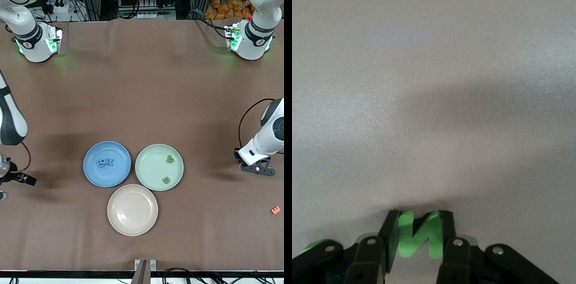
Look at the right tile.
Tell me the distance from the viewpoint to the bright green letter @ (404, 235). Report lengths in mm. It's roughly 153 mm from the lens.
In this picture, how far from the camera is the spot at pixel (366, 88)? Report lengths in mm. Somewhere near 151 mm.
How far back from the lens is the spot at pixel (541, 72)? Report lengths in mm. Estimated at 146 mm.
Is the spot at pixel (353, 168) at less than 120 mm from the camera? No
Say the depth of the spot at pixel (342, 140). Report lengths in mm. It's about 156 mm away.
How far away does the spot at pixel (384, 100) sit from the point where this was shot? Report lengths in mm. Somewhere near 151 mm.
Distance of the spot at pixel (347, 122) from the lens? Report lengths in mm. Close to 154 mm.
